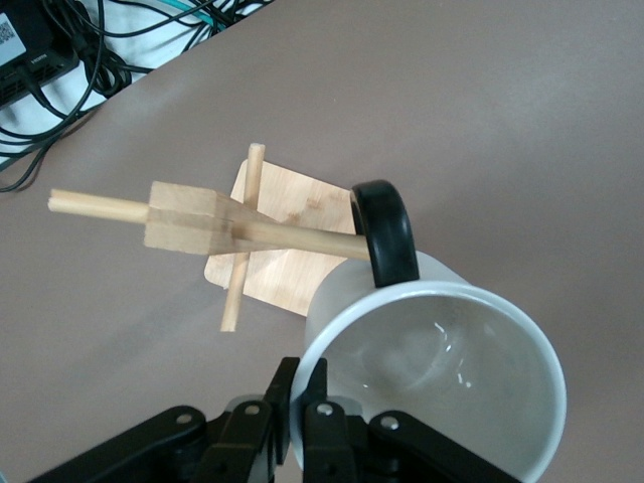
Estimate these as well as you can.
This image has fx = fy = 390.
Input: The black handle — how wide is it in reality?
Output: 1.6 centimetres
Input: Could you estimate how far the black handle is from the camera?
Output: 14.1 centimetres
Input: What's the physical length of the black handle?
Output: 4.0 centimetres
Input: How far apart are the cup at (428,346) and the black handle at (380,218) in real space, point to point?
Output: 11.4 centimetres
